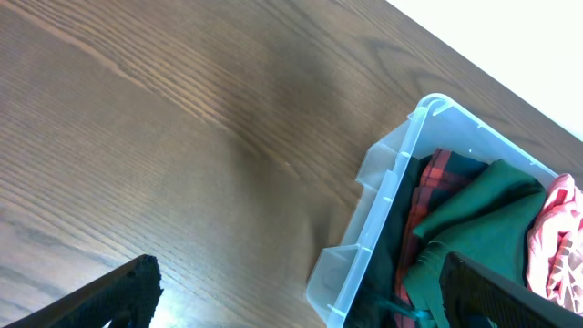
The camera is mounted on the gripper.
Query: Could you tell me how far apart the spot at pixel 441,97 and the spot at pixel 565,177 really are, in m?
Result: 0.165
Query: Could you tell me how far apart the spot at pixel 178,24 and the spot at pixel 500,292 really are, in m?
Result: 0.442
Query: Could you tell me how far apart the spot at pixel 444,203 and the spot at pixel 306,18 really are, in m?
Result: 0.332
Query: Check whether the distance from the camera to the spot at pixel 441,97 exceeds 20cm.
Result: Yes.
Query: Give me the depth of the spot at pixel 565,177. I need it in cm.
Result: 32.7
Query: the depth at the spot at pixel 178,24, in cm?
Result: 39.4
